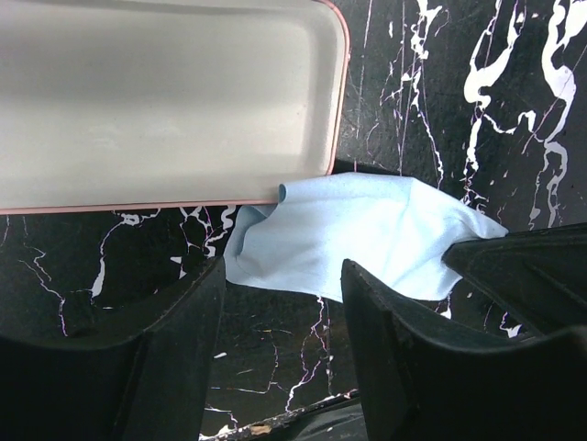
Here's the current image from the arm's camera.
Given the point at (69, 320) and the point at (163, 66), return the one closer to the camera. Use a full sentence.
Comparing the point at (69, 320) with the point at (163, 66), the nearer to the camera is the point at (163, 66).
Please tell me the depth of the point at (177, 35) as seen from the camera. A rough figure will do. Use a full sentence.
From where the picture was taken, the point at (177, 35) is about 12 cm away.
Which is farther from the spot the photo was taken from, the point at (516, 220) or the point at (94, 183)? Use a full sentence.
Measured from the camera, the farther of the point at (516, 220) and the point at (94, 183) is the point at (516, 220).
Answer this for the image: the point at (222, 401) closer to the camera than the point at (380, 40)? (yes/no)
no
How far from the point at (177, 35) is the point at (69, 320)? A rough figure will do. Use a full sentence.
The straight-line distance between the point at (69, 320) and the point at (177, 35) is 12 cm.
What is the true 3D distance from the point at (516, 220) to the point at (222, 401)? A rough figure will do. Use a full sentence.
The straight-line distance between the point at (516, 220) and the point at (222, 401) is 19 cm.
